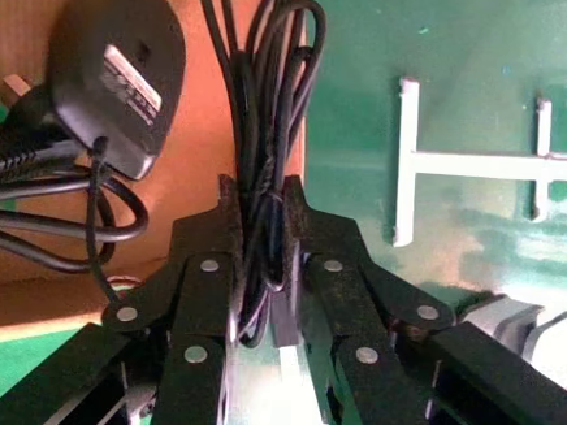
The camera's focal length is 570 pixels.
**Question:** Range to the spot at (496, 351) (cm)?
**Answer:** 9 cm.

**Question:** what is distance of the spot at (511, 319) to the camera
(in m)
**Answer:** Roughly 1.94 m from the viewpoint.

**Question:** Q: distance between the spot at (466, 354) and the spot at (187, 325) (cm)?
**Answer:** It comes to 4 cm.

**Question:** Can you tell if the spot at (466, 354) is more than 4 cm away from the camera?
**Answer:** Yes

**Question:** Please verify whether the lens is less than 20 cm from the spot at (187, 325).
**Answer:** Yes

